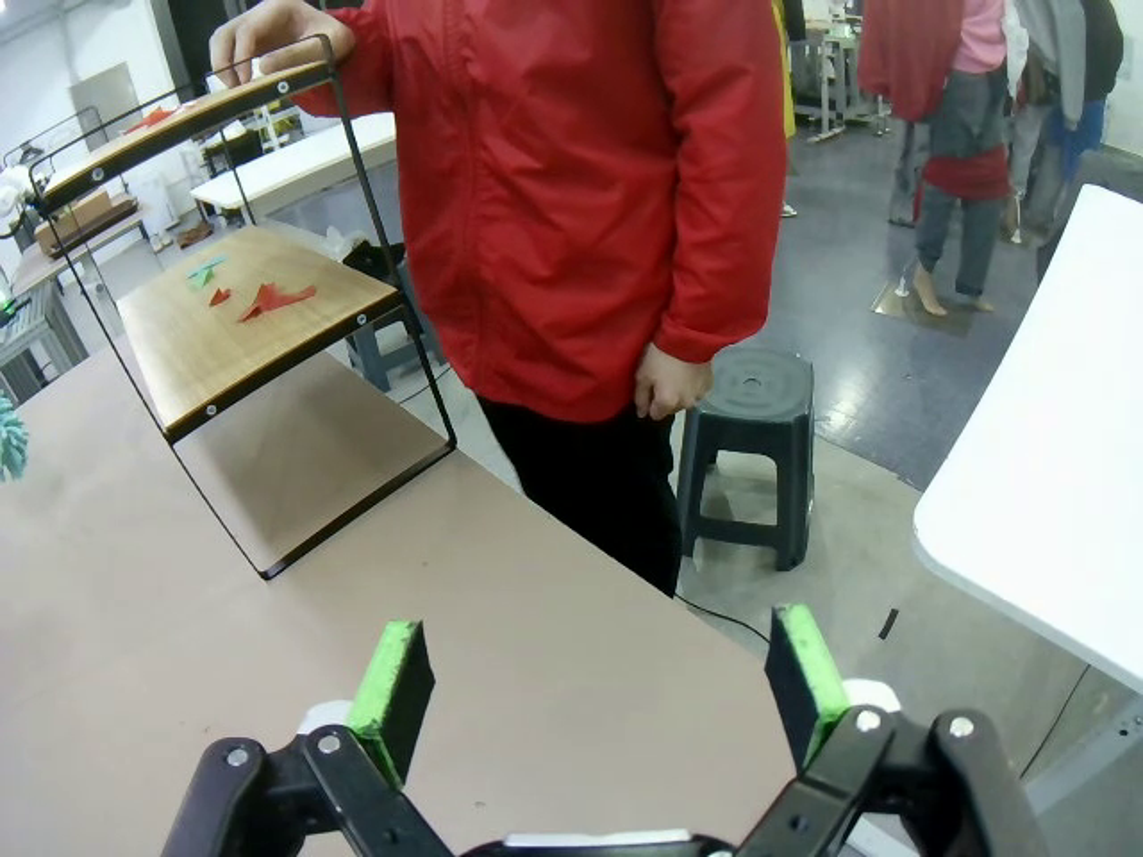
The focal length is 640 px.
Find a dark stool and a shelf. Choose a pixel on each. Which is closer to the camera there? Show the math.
Dark stool: at (750, 447), depth ≈ 128.7 cm
Shelf: at (233, 341), depth ≈ 45.6 cm
Compare the depths: 45.6 < 128.7
Closer to the camera: shelf
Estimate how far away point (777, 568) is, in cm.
139.8
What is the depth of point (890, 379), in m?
1.92
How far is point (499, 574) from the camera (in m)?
0.46
